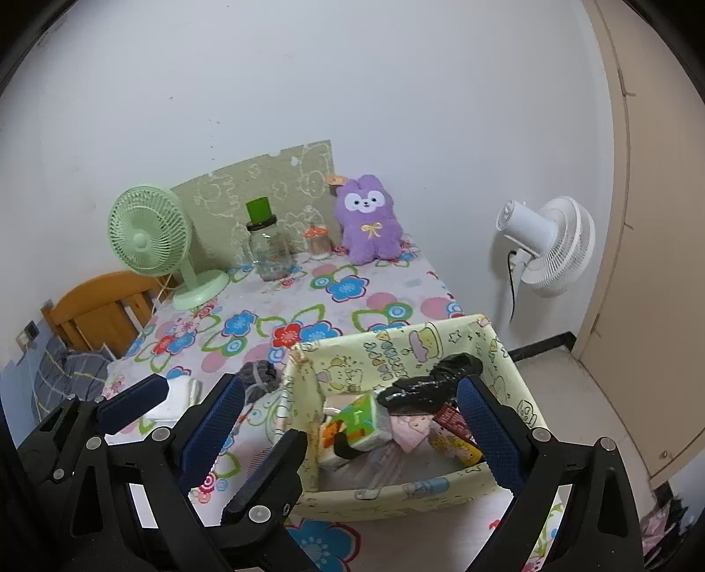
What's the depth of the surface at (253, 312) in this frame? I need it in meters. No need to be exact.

0.51 m

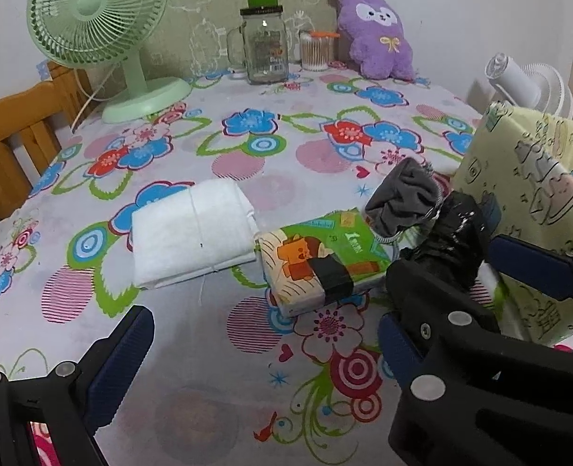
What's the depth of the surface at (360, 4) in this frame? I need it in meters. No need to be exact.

0.43 m

